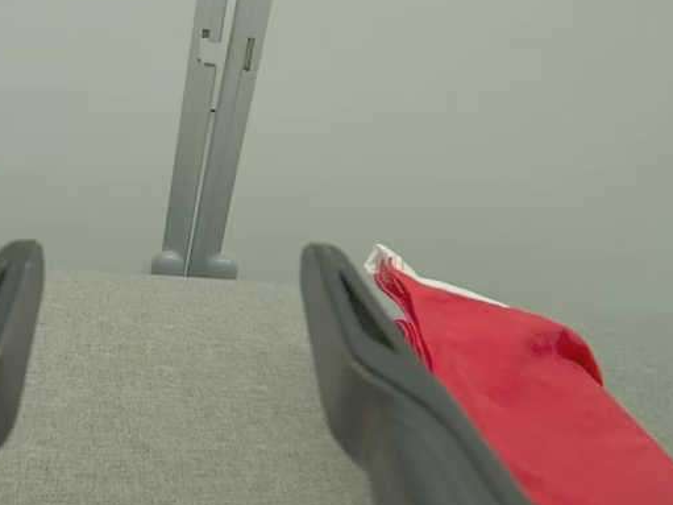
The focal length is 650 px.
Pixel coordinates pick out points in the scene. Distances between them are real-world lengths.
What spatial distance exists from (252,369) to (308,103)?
43.9 cm

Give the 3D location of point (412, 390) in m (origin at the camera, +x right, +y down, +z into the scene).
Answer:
(0.009, 0.016, 0.082)

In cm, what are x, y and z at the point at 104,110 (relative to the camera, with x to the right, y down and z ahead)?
(-24.6, -15.6, 66.2)

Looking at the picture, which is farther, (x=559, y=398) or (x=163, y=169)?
(x=163, y=169)

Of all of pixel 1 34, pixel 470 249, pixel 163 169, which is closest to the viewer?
pixel 1 34

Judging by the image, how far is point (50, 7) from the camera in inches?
23.54

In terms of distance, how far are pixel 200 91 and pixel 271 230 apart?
193mm

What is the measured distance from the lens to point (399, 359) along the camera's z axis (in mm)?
88

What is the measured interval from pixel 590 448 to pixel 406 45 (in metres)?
0.521

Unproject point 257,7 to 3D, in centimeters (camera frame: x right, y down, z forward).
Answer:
(-8.0, -25.8, 67.2)

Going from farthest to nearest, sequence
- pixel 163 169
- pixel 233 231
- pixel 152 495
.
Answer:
pixel 233 231, pixel 163 169, pixel 152 495

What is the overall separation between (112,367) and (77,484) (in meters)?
0.084

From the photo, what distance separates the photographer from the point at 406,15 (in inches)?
28.70

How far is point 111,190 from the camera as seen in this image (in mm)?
705

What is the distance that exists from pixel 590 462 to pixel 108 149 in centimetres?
54.9

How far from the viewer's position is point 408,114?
2.569 ft

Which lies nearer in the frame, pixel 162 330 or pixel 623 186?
pixel 162 330

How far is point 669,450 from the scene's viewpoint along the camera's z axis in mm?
410

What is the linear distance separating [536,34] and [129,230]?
1.661 feet

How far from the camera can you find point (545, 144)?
33.74 inches

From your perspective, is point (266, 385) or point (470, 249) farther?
point (470, 249)

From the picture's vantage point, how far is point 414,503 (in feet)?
0.239

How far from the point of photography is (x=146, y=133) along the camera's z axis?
69.0 cm
